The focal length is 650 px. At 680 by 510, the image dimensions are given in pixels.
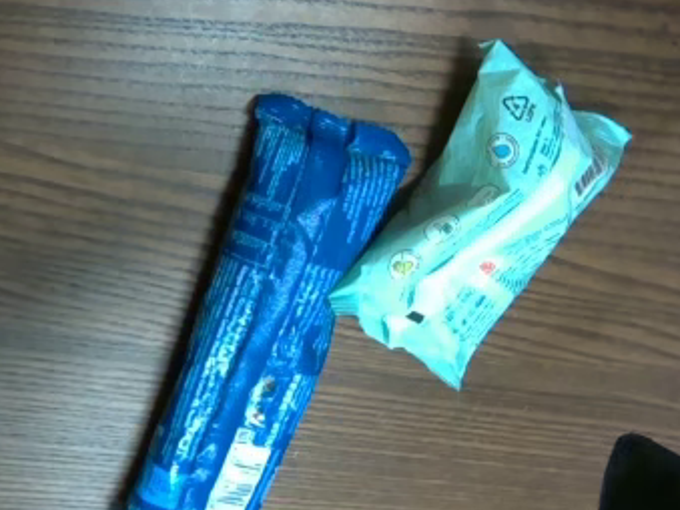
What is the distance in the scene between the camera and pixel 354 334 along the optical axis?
0.290m

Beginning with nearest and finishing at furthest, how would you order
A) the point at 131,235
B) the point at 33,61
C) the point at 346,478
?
the point at 33,61
the point at 131,235
the point at 346,478

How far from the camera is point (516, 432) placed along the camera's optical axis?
13.43 inches

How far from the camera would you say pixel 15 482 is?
0.843 ft

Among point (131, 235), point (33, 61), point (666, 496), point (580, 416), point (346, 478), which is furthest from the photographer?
point (580, 416)

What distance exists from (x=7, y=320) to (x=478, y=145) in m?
0.189

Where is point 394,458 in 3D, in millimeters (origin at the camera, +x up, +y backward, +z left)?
(-97, -320, -25)

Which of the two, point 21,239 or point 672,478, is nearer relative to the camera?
point 672,478

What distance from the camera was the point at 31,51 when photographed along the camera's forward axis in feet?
0.685

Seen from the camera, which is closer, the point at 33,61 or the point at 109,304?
the point at 33,61

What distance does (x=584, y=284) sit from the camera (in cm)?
32.5

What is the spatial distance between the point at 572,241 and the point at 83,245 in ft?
0.709

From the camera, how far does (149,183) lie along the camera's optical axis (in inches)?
9.35

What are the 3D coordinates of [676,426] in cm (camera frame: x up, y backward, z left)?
(-9.2, -37.9, -17.9)

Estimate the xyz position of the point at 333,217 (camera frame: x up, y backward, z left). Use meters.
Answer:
(0.014, -0.239, 0.003)

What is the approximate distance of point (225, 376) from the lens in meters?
0.247

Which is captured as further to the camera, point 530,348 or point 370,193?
point 530,348

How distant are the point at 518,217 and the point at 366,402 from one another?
0.364 feet

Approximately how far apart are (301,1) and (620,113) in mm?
153

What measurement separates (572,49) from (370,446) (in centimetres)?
19.6

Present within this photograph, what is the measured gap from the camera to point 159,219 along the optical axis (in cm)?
24.3

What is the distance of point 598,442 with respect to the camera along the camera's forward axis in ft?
1.193
